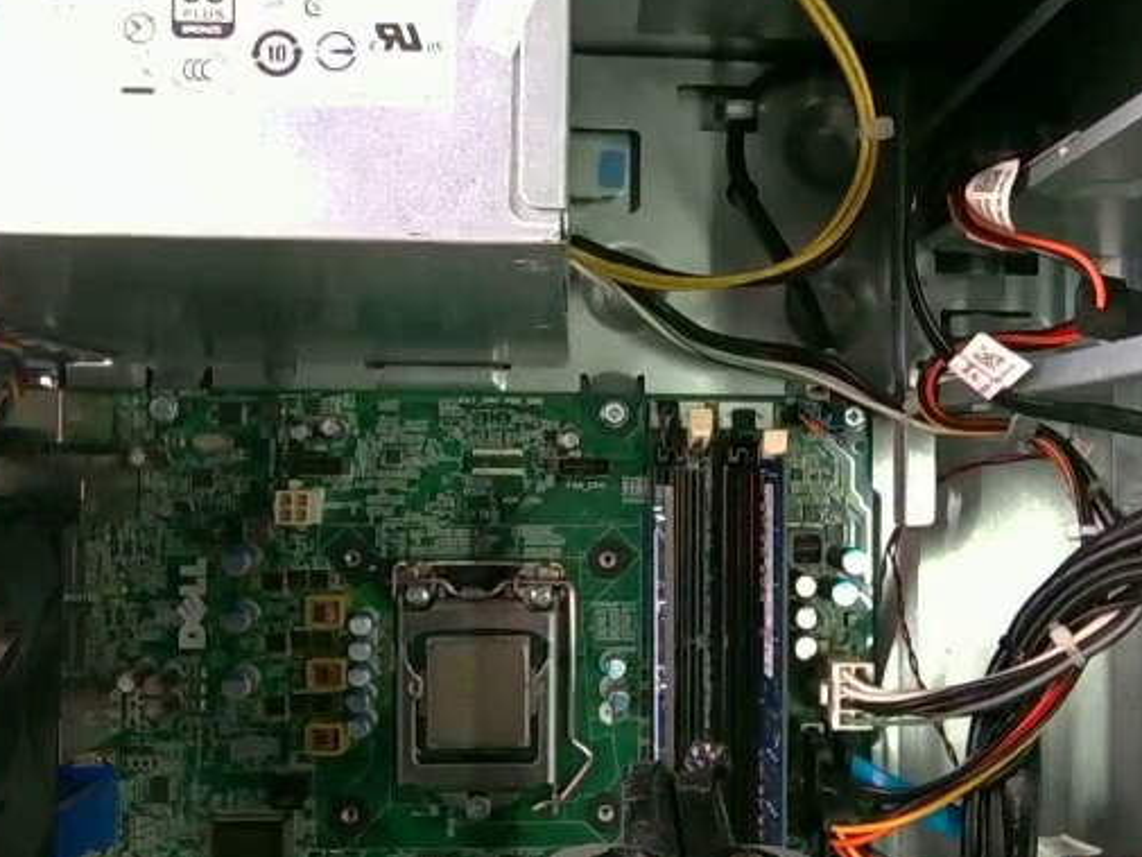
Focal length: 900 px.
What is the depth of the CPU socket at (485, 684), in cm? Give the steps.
Real span: about 6.6 cm
Edges: (485, 564), (485, 792)
Span in pixels = 792 - 564 = 228 px
Distance from the camera = focal length * real span / span in pixels = 900 * 6.6 / 228 = 26.1 cm
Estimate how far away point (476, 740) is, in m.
0.26
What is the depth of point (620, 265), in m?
0.25
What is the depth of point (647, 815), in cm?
13.1
